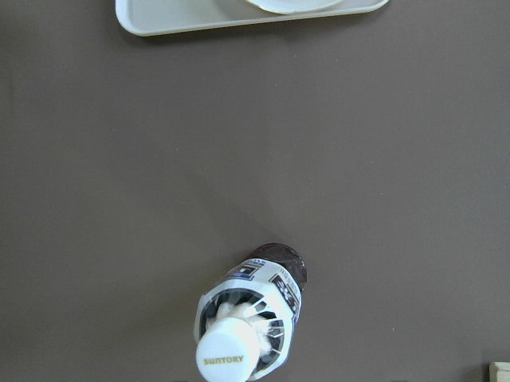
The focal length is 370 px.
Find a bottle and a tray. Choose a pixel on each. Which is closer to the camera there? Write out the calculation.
Bottle: pixel (249, 314), depth ≈ 21.7 cm
Tray: pixel (144, 17), depth ≈ 42.7 cm
Depths: 21.7 < 42.7
Closer to the camera: bottle
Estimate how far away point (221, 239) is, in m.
0.40
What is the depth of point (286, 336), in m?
0.22
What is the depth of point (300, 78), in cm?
39.2
